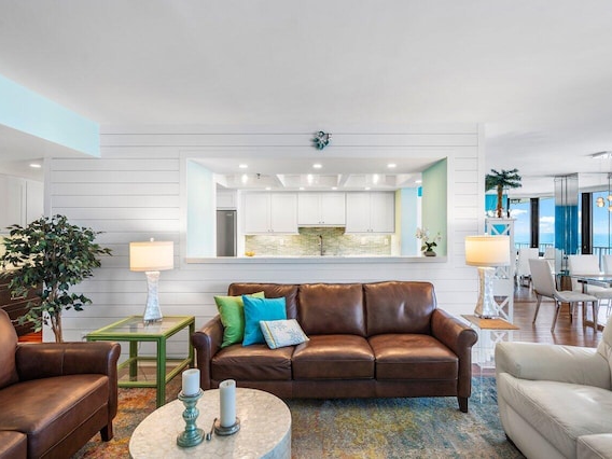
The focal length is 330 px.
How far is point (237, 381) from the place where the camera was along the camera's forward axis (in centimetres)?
266

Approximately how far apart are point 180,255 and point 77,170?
1.45 m

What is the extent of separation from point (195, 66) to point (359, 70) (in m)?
1.18

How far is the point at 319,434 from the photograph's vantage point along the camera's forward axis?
2335 millimetres

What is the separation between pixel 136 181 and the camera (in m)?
3.66

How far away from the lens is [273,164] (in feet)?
13.0

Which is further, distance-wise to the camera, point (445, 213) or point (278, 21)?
point (445, 213)

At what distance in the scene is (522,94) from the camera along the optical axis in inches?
112

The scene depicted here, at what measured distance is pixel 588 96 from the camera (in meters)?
2.91

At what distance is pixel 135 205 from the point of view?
3.66 metres

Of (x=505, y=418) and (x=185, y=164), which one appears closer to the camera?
(x=505, y=418)

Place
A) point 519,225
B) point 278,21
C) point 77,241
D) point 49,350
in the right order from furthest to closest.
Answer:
point 519,225
point 77,241
point 49,350
point 278,21

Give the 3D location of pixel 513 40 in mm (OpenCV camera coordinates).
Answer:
(1273, -1160, 2045)

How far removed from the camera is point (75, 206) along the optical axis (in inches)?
144

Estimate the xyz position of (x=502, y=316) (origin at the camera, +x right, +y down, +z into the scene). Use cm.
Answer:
(228, 100, 386)

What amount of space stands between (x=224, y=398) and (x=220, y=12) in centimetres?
202

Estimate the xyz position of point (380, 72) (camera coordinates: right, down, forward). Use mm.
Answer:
(555, -1161, 2475)

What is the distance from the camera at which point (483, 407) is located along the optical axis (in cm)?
267

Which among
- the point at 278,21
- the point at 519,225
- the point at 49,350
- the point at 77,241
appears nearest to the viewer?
the point at 278,21

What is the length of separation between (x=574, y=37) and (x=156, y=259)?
139 inches

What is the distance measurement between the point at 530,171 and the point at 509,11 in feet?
19.0

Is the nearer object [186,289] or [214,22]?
[214,22]

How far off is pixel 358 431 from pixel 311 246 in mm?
4489
